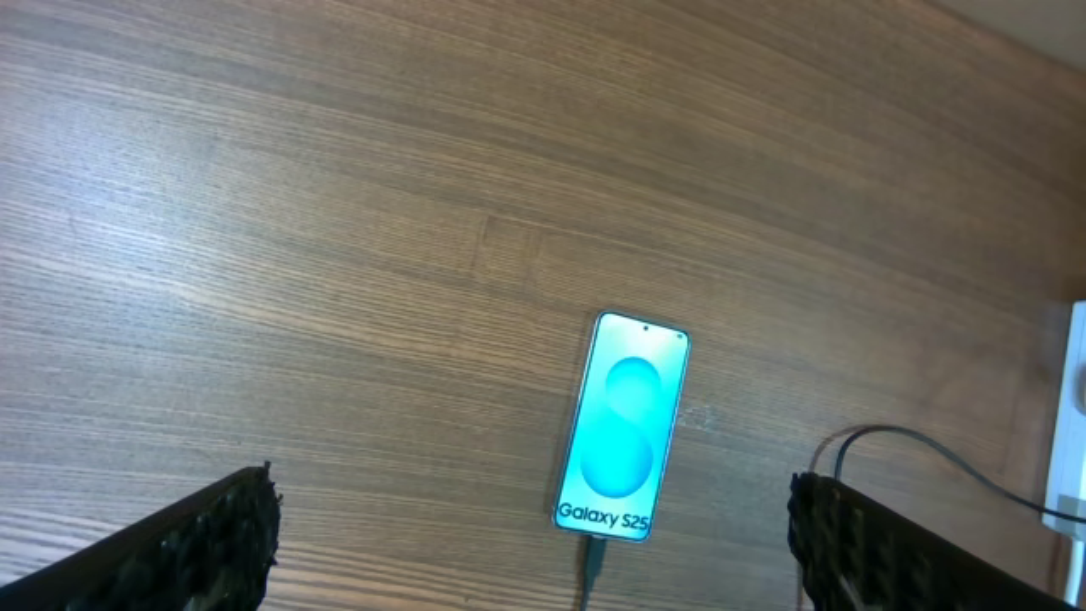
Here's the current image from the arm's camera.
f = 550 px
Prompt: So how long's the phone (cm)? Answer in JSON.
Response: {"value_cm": 14.6}

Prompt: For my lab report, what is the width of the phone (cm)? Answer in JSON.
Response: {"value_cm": 7.0}

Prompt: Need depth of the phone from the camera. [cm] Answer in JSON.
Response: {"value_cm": 37.6}

